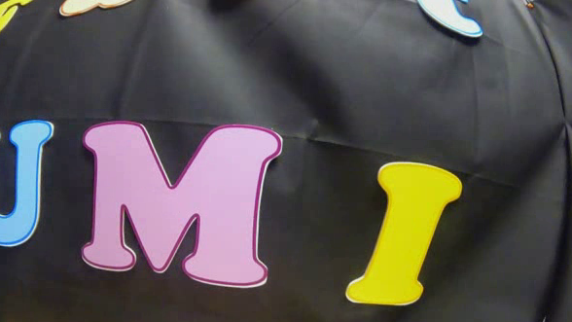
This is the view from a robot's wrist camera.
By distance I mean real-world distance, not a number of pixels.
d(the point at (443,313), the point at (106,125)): 76.7 cm
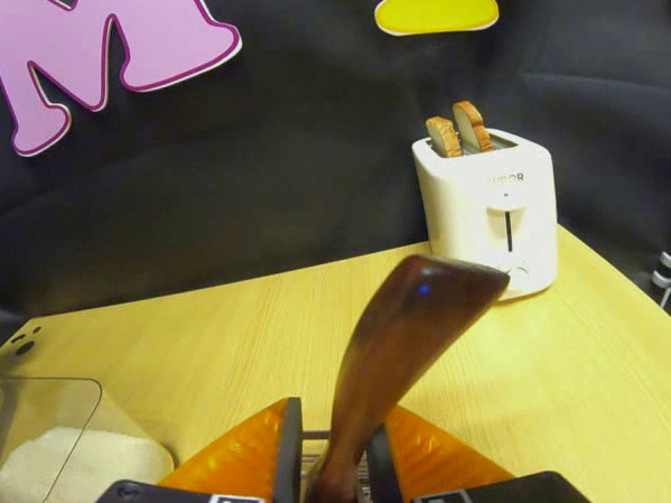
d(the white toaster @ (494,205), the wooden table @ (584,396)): 18.7 cm
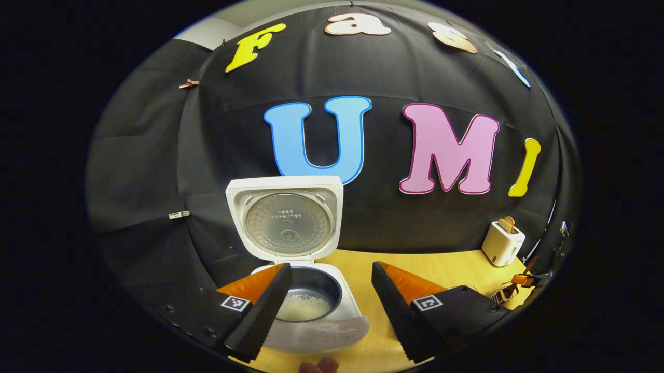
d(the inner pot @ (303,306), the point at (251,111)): 72.2 cm
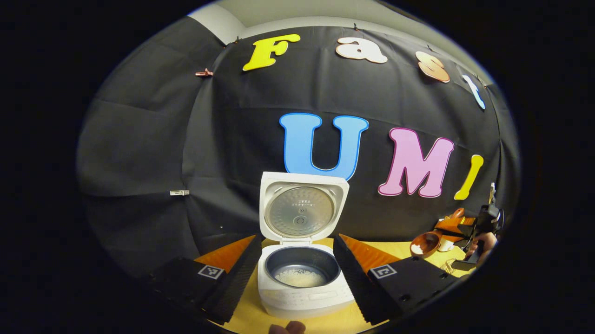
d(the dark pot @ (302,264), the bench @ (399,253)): 51.5 cm
